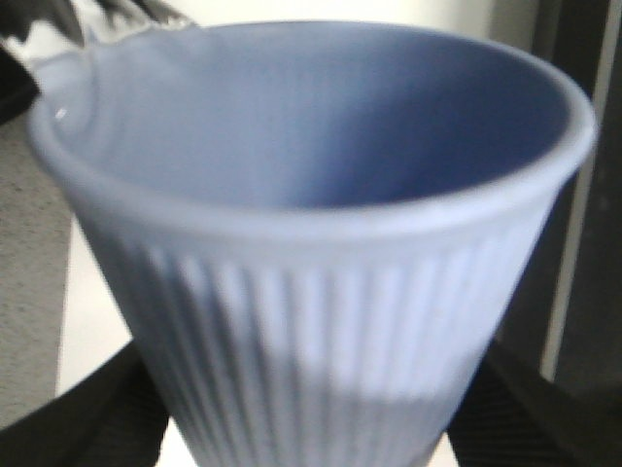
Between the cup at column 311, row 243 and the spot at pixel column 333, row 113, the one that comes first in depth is the cup at column 311, row 243.
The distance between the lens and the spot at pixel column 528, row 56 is 0.088 m.
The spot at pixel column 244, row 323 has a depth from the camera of 0.057 m.
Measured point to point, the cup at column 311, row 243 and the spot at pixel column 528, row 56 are 0.065 m apart.
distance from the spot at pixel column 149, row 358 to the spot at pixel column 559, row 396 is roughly 0.065 m
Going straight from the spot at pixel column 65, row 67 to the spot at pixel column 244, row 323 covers 0.062 m.
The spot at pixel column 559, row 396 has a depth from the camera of 0.076 m.
